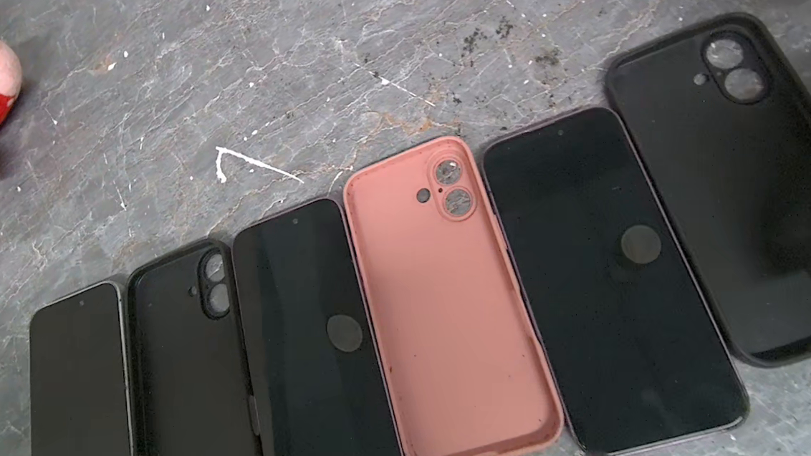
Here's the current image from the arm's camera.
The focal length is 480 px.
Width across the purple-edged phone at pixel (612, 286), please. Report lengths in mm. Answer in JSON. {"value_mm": 73}
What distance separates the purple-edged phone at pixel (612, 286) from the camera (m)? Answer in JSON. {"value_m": 0.230}
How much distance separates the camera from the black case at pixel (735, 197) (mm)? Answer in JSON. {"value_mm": 227}
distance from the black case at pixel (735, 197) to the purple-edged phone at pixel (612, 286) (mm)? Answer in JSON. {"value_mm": 69}
